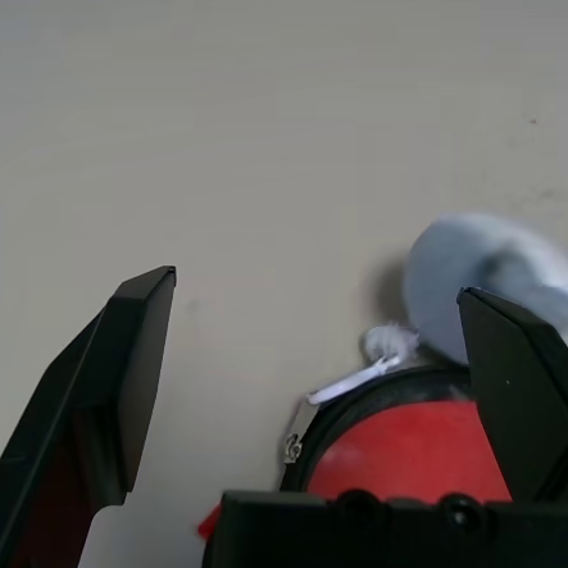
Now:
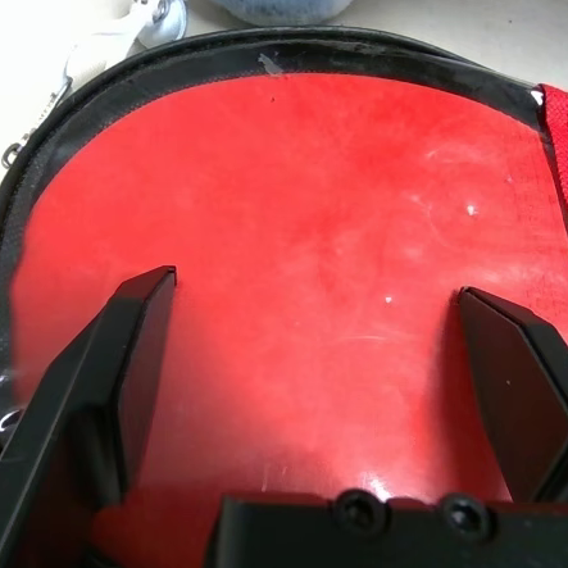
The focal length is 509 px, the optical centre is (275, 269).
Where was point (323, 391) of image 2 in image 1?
out of view
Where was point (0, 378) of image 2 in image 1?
out of view
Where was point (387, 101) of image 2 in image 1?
hidden
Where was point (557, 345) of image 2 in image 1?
on the gripper
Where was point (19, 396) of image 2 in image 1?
out of view
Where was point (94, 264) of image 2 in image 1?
hidden
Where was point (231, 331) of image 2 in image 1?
out of view
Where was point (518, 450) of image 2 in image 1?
on the gripper
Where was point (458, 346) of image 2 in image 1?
out of view
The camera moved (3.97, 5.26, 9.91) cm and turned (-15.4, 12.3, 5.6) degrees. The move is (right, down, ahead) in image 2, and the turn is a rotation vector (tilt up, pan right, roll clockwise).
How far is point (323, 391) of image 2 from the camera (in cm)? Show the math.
Same point in image 1: out of view, so can't triangulate
Depth ≈ 11.0 cm
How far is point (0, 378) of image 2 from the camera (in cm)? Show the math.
Same point in image 1: out of view, so can't triangulate
Depth ≈ 10.2 cm
